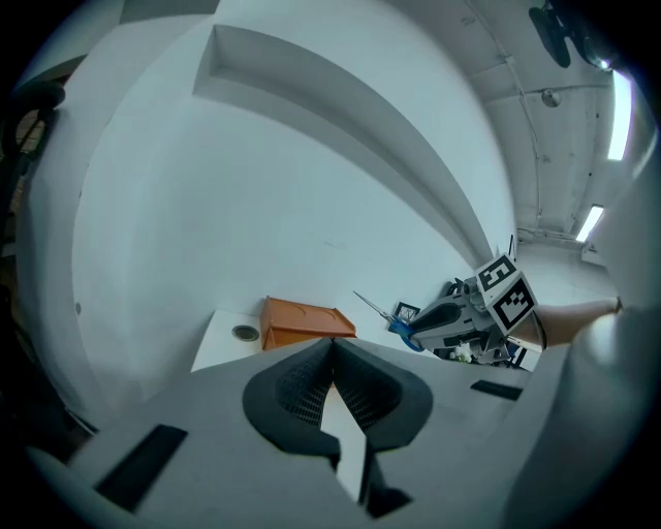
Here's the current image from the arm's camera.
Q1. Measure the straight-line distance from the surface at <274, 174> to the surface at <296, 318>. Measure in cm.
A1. 42.6

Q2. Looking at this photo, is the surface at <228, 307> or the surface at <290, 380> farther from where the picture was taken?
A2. surface at <228, 307>

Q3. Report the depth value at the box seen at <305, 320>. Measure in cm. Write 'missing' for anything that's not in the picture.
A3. 42.2

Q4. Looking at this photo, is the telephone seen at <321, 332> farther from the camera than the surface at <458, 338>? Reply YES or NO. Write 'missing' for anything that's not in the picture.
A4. missing

